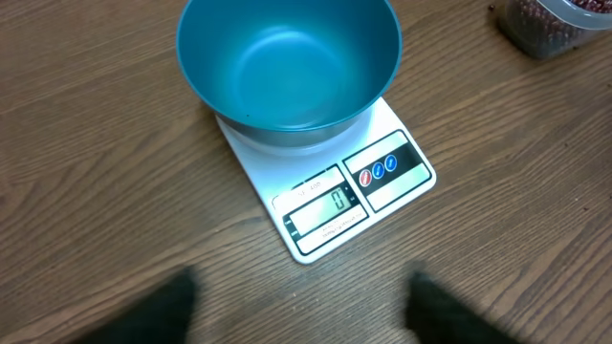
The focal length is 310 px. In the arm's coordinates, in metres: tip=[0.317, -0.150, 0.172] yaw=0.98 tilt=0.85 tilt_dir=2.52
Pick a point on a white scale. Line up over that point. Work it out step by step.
White scale: pixel (334, 206)
Where the gripper would land: (297, 295)
Gap right in the image ≈ 0.031 m
Gap up in the image ≈ 0.071 m
Image right, in the arm's axes = (cos(yaw), sin(yaw)) = (cos(0.98), sin(0.98)) = (0.557, 0.830)
Image up, in the arm's axes = (-sin(yaw), cos(yaw)) = (-0.830, 0.557)
Move = gap right × image right + gap up × image up = 0.031 × (0.557, 0.830) + 0.071 × (-0.830, 0.557) = (-0.042, 0.065) m
New position = tip + move = (0.317, -0.150) + (-0.042, 0.065) = (0.275, -0.085) m
Length of the move = √((-0.042)² + 0.065²) = 0.077 m
Lined up before the move (within 0.02 m)? 0.077 ≥ 0.02, so no
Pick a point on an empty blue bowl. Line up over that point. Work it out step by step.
Empty blue bowl: pixel (286, 62)
Where the gripper would land: (297, 295)
Gap right in the image ≈ -0.014 m
Gap up in the image ≈ 0.204 m
Image right, in the arm's axes = (cos(yaw), sin(yaw)) = (cos(0.98), sin(0.98)) = (0.557, 0.830)
Image up, in the arm's axes = (-sin(yaw), cos(yaw)) = (-0.830, 0.557)
Move = gap right × image right + gap up × image up = -0.014 × (0.557, 0.830) + 0.204 × (-0.830, 0.557) = (-0.177, 0.102) m
New position = tip + move = (0.317, -0.150) + (-0.177, 0.102) = (0.140, -0.048) m
Length of the move = √((-0.177)² + 0.102²) = 0.204 m
Lined up before the move (within 0.02 m)? 0.204 ≥ 0.02, so no
